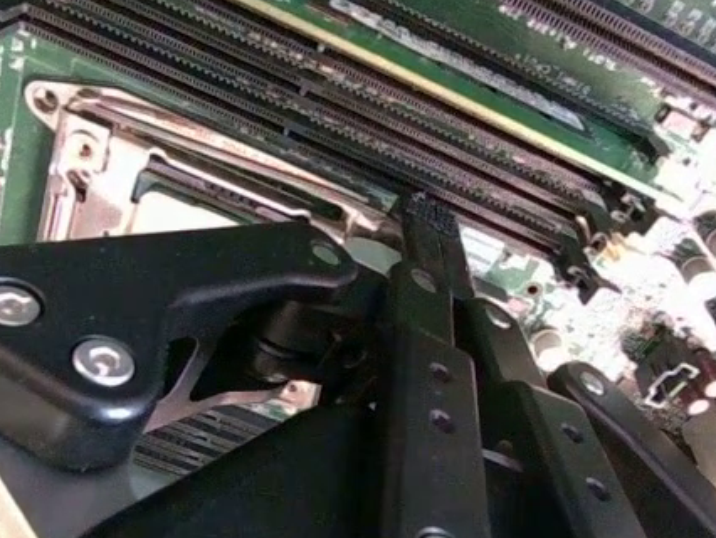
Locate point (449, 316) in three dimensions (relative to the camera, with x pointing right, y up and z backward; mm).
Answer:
(16, -8, -115)

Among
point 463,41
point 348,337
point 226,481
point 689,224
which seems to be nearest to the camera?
point 226,481

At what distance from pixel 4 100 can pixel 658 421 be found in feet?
0.63

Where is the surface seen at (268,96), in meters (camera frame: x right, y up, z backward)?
(-0.020, 0.038, -0.147)

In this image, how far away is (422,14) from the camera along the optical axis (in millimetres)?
136

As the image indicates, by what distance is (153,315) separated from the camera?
0.275ft

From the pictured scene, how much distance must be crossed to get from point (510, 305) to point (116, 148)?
0.339ft

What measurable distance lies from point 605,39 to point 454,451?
0.09 m

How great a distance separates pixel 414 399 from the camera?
8.5 cm

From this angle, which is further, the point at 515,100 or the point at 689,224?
the point at 689,224

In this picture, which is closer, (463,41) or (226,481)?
(226,481)

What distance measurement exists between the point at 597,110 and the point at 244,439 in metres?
0.14

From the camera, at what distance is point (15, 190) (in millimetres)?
167

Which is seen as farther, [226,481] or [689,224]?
[689,224]

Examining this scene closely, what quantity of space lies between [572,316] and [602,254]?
0.110ft

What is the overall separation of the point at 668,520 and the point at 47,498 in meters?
0.09

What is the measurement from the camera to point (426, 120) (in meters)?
0.15

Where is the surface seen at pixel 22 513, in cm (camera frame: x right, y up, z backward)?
(-3.3, -2.4, -6.4)

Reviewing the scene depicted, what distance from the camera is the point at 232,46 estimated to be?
0.14 meters

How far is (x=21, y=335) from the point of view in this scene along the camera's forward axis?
71mm

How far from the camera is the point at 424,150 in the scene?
0.487 ft

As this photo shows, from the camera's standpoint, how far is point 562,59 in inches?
5.49

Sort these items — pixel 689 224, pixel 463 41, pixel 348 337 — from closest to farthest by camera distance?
1. pixel 348 337
2. pixel 463 41
3. pixel 689 224
